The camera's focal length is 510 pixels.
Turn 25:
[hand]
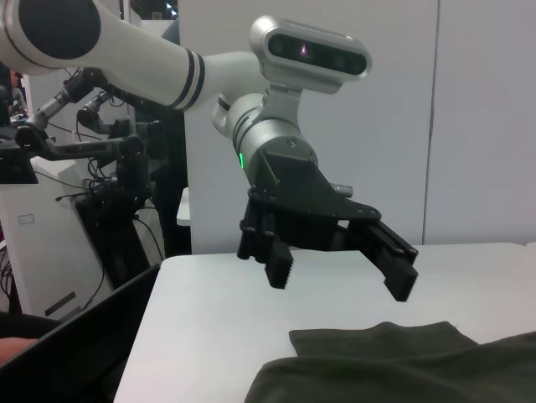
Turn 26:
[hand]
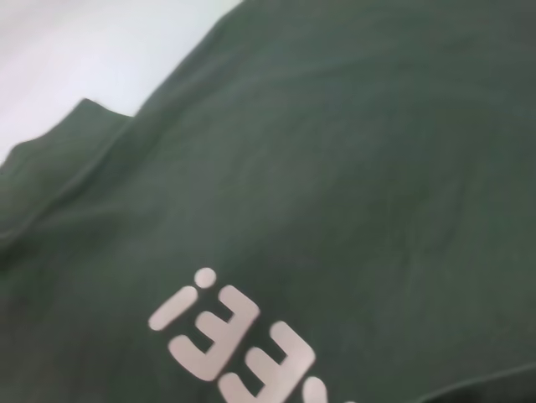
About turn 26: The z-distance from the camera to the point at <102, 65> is 0.489 meters.
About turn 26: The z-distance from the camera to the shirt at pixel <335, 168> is 0.361 meters.
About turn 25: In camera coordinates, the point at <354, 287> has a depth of 0.695 meters.
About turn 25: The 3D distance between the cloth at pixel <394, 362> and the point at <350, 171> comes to 0.411 meters.
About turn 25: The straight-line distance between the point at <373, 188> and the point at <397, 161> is 0.058 meters.
